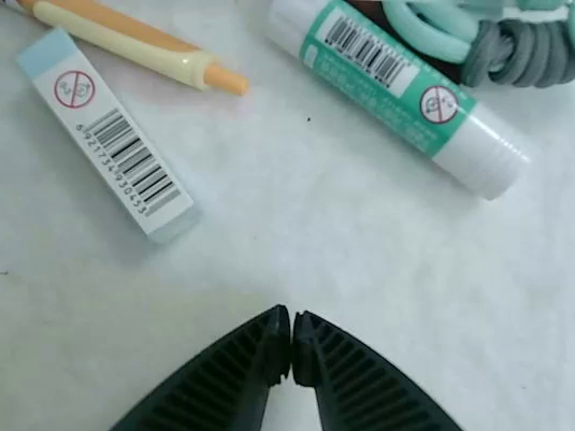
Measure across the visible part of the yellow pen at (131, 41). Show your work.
True span ~ 1.1 cm
Endpoints: (124, 57), (140, 22)
Span in the image = sqrt((140 - 124)**2 + (57 - 22)**2) = 38 px
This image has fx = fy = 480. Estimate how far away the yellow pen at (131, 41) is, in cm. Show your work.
Distance = focal length * true span / span in the image = 480 * 1.1 / 38 = 13.9 cm
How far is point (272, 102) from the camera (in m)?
0.147
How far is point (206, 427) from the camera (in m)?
0.089
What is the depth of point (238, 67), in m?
0.149
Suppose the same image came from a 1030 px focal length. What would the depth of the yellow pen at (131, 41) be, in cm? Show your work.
Distance = focal length * true span / span in the image = 1030 * 1.1 / 38 = 29.8 cm
